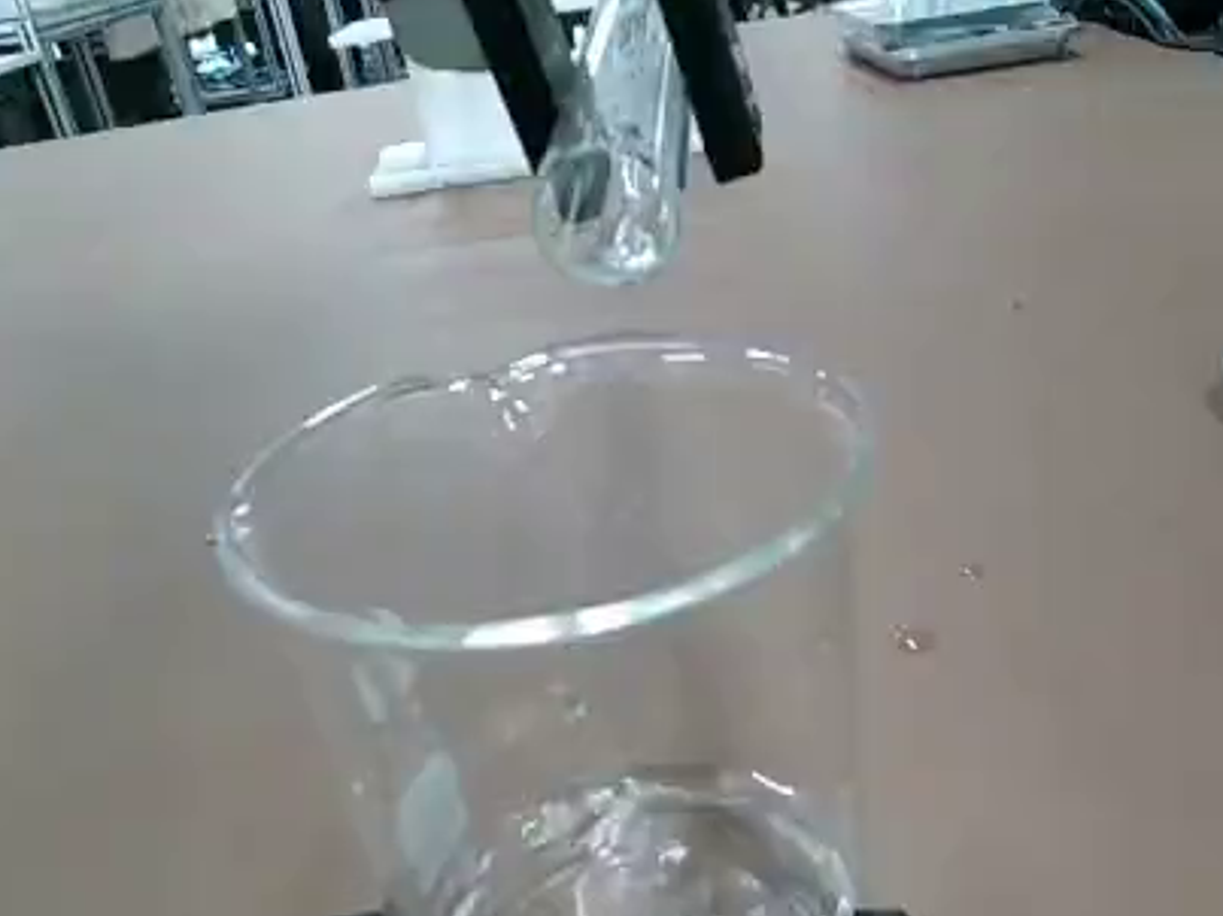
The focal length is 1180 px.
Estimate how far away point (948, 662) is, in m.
0.255
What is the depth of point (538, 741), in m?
0.181
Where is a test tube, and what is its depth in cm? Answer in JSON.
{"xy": [614, 165], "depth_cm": 20.5}
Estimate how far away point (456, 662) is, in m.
0.164
